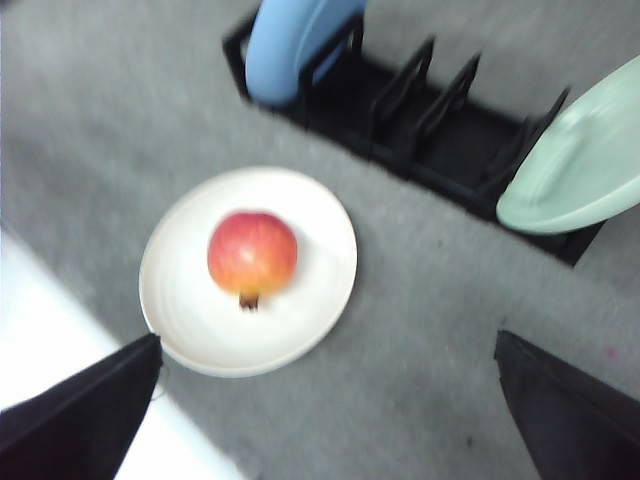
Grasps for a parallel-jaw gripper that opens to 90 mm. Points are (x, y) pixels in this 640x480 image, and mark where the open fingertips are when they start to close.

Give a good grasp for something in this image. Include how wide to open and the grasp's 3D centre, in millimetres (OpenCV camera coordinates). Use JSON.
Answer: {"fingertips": [[221, 293], [279, 214]], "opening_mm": 86, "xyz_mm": [-66, 12, 389]}

